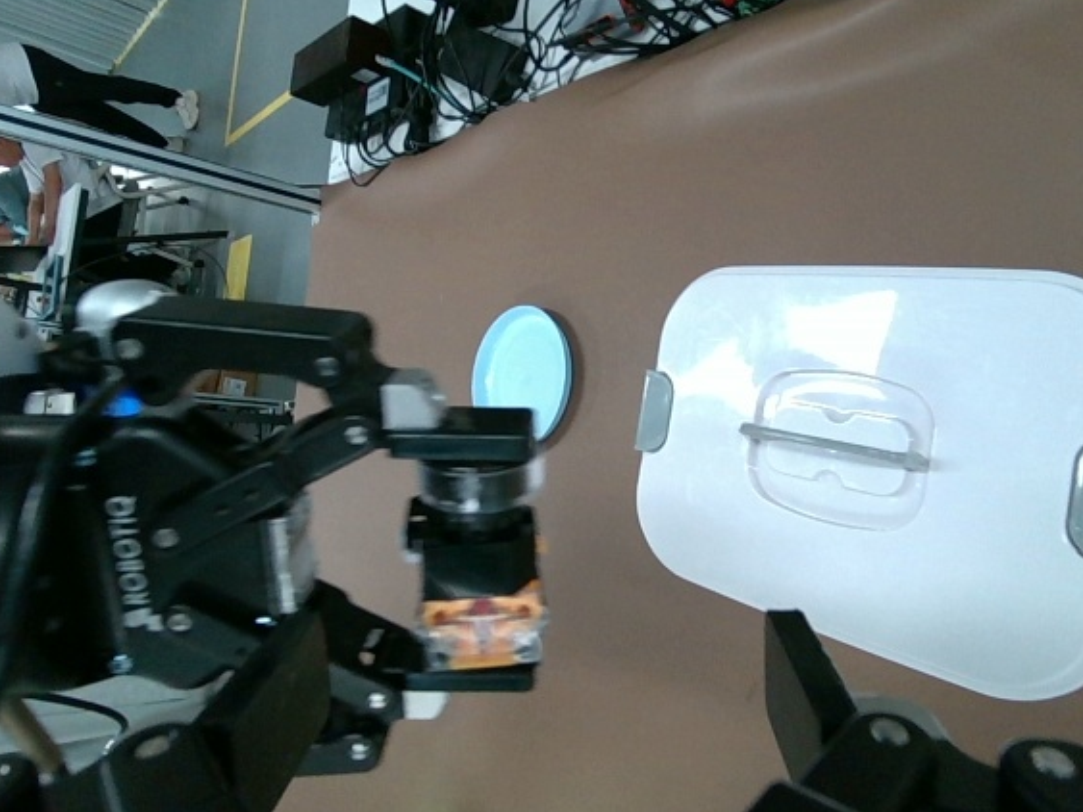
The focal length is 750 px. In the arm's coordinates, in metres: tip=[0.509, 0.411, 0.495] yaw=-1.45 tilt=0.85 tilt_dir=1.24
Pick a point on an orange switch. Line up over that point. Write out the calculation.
Orange switch: pixel (478, 626)
Where the gripper would land: (1029, 556)
Gap right in the picture: about -0.092 m
Gap up in the picture: about -0.012 m
Picture right, in the arm's axes = (cos(yaw), sin(yaw)) = (cos(-1.45), sin(-1.45)) = (0.121, -0.993)
Picture up, in the arm's axes = (-sin(yaw), cos(yaw)) = (0.993, 0.121)
Move = gap right * picture right + gap up * picture up = -0.092 * (0.121, -0.993) + (-0.012) * (0.993, 0.121) = (-0.023, 0.090) m
New position = tip + move = (0.509, 0.411) + (-0.023, 0.090) = (0.486, 0.501) m
Distance to move = sqrt((-0.023)^2 + 0.090^2) = 0.093 m
Lined up before moving (within 0.02 m)? 0.093 >= 0.02, so no
